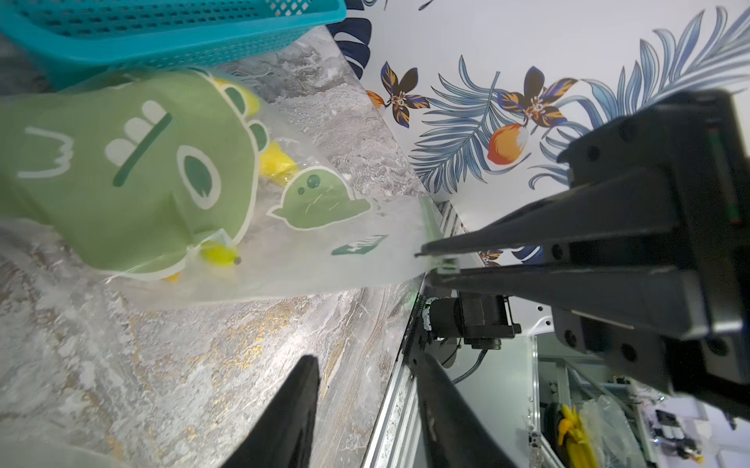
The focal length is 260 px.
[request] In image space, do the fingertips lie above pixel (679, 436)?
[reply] yes
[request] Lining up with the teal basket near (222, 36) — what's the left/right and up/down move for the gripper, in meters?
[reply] 0.121 to the left, 0.118 up
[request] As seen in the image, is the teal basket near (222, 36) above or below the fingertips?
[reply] above
